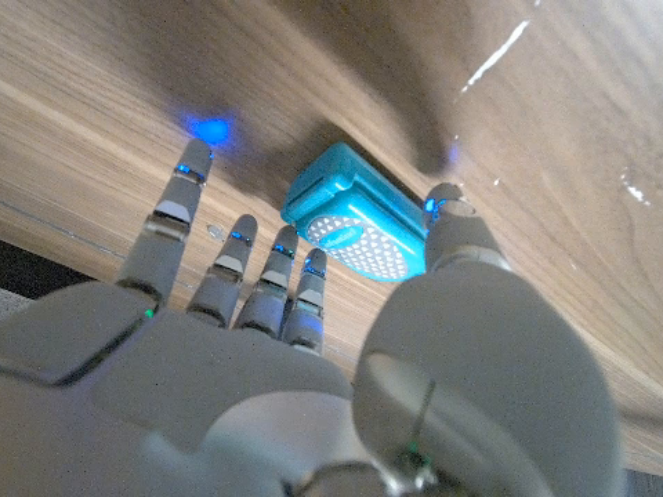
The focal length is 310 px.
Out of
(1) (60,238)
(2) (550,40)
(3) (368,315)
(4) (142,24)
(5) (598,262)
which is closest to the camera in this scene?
(2) (550,40)

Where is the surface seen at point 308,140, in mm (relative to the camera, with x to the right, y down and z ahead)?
(-12, -49, 152)

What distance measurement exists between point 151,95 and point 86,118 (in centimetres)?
6.4

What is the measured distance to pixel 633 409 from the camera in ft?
1.198

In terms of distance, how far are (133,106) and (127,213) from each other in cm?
14.9

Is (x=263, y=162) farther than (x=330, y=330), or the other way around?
(x=330, y=330)

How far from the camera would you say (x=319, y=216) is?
5.57 inches

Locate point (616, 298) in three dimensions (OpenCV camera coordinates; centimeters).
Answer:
(17.3, 2.9, 19.9)

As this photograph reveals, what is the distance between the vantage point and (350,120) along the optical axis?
138 millimetres

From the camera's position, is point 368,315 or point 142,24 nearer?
point 142,24

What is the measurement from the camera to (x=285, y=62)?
122mm

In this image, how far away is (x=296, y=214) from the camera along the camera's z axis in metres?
0.151

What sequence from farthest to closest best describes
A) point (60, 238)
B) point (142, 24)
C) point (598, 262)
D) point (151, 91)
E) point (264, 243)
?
point (60, 238) > point (264, 243) > point (598, 262) > point (151, 91) > point (142, 24)

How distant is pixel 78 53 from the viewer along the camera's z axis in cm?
14.1

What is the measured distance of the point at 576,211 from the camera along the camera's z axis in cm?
15.0

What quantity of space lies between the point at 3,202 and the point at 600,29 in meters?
0.532

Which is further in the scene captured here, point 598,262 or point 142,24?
point 598,262

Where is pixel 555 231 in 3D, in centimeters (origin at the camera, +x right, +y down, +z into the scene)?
(11.3, -0.8, 16.4)

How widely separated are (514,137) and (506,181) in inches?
0.93

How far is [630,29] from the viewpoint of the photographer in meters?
0.092

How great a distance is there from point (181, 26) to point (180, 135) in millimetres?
63

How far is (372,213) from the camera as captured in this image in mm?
138
